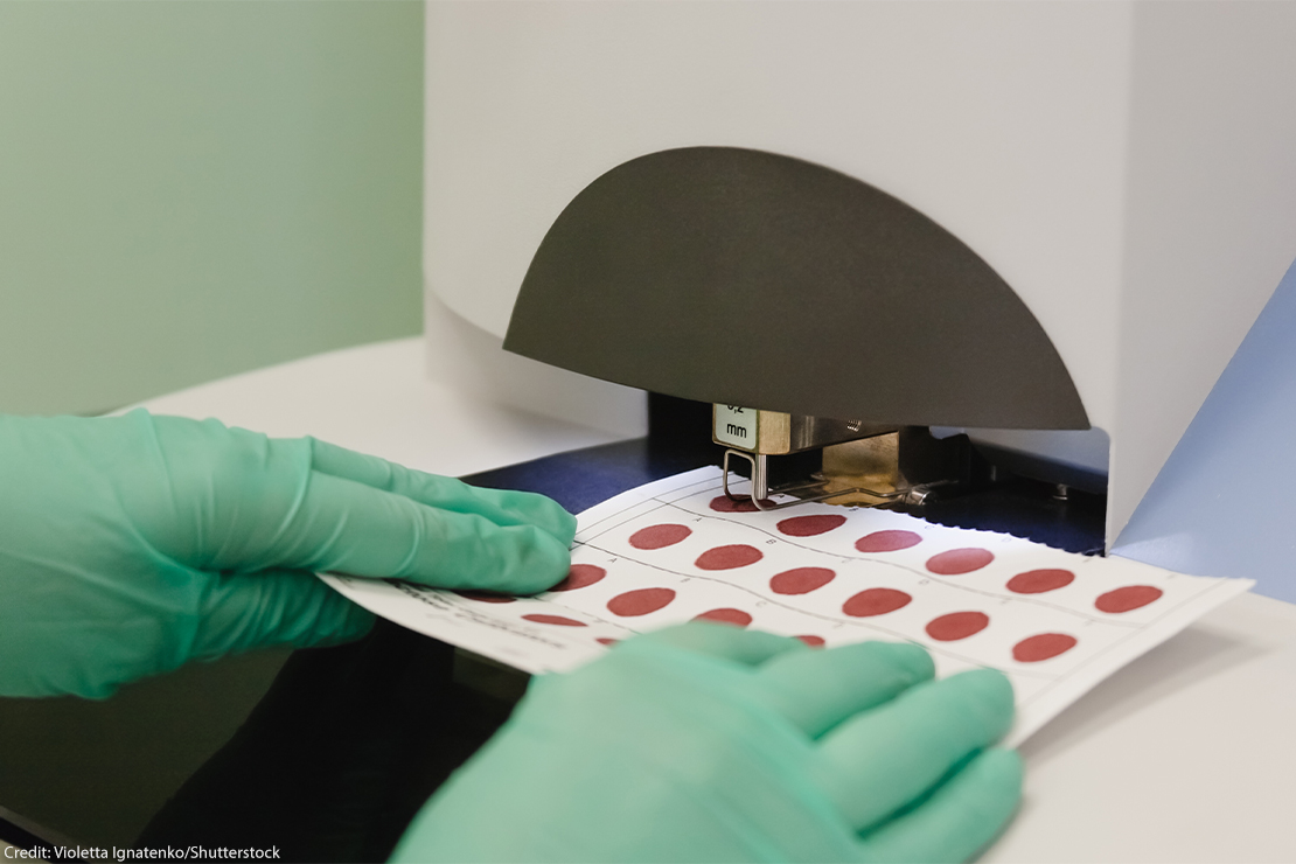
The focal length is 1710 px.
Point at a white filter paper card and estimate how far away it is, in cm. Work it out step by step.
Location: (821, 591)
Edge pixels: (328, 578), (1241, 591)
Size in pixels = √((1241 - 328)² + (591 - 578)²) = 913 px
Real size ≈ 19.9 cm
Depth = focal length × real size / size in pixels = 1710 × 19.9 / 913 = 37.3 cm
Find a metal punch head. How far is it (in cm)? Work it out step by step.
Location: (787, 489)
Edge pixels: (722, 480), (945, 482)
Size in pixels = √((945 - 722)² + (482 - 480)²) = 223 px
Real size ≈ 5.5 cm
Depth = focal length × real size / size in pixels = 1710 × 5.5 / 223 = 42.2 cm
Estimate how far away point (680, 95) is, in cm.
40.4
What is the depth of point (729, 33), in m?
0.392
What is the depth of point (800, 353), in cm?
39.3
